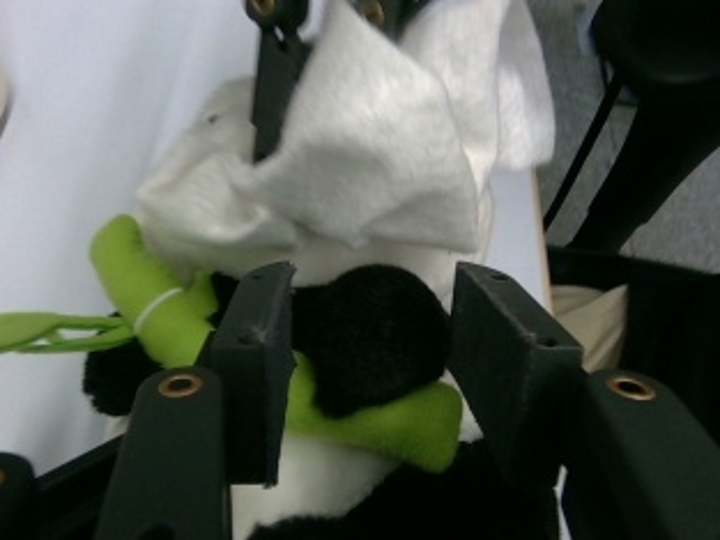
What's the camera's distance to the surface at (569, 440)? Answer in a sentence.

From the viewpoint of this photo, the surface at (569, 440) is 7.6 centimetres away.

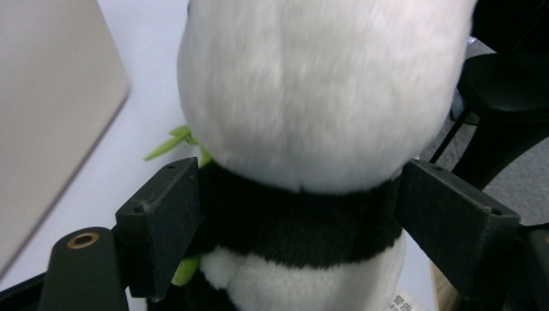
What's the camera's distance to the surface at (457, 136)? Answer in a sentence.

From the viewpoint of this photo, the surface at (457, 136) is 122.2 centimetres away.

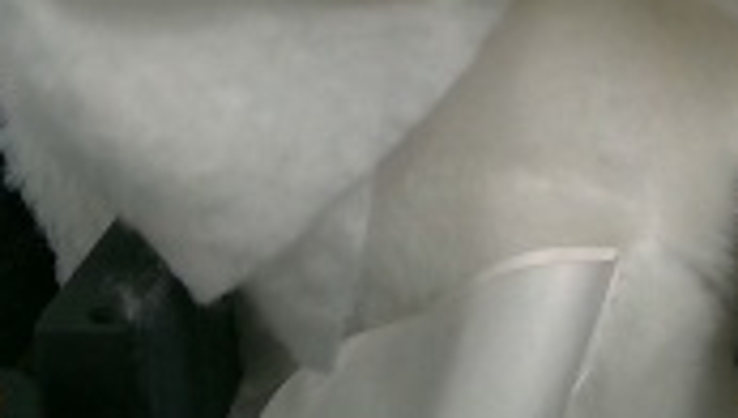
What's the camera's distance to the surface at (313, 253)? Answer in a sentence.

From the viewpoint of this photo, the surface at (313, 253) is 8.7 centimetres away.

